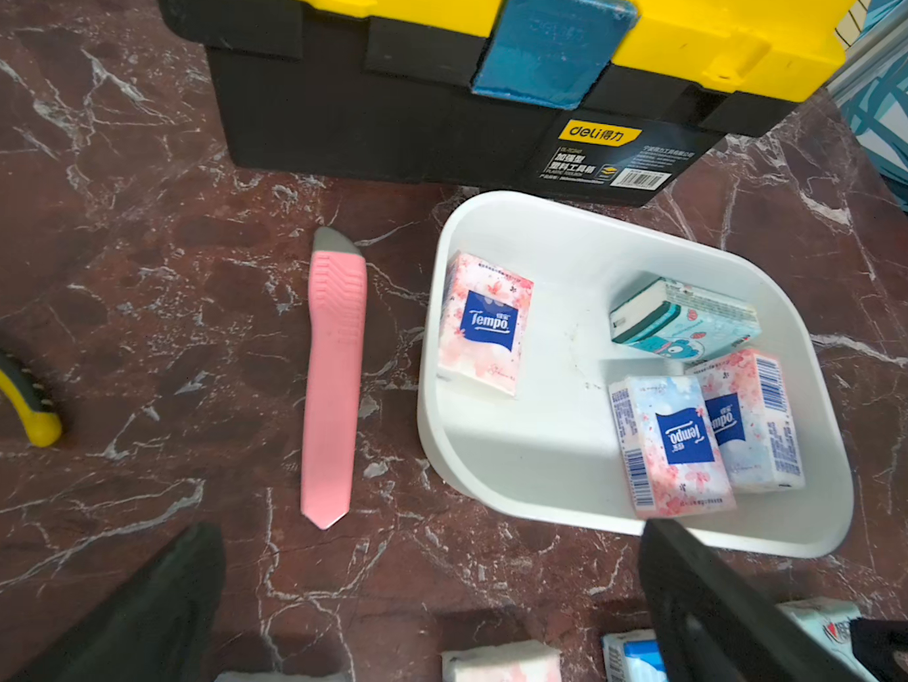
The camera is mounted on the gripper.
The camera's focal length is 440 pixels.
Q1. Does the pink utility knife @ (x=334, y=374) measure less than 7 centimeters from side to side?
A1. Yes

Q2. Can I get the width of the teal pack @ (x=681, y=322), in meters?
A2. Roughly 0.053 meters

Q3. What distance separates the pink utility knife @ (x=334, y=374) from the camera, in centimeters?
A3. Roughly 24.4 centimeters

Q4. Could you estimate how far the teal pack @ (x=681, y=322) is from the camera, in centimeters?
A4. Roughly 27.8 centimeters

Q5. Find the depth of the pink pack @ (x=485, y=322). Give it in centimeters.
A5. Roughly 25.9 centimeters

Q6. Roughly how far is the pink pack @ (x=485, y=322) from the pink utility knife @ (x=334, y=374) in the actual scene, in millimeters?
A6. Roughly 90 millimeters

